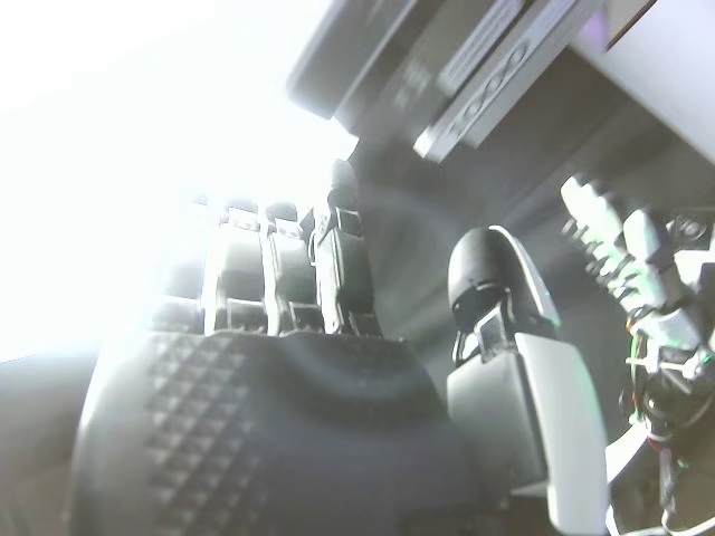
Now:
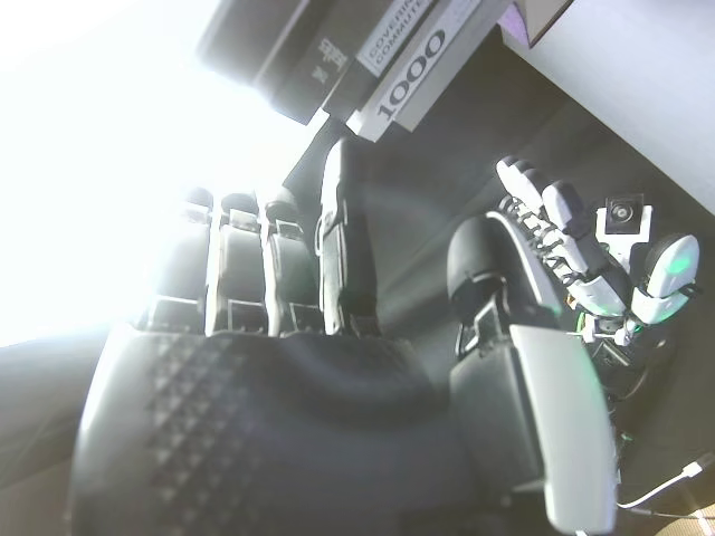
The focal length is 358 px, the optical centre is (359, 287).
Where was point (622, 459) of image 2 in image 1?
[678, 485]
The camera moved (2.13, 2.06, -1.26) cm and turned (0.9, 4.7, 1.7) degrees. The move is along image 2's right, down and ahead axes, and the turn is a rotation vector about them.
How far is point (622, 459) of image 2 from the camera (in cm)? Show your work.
Match in image 1: (678, 485)
Lens distortion: too large to triangulate
Depth by eye ≈ 59.8 cm
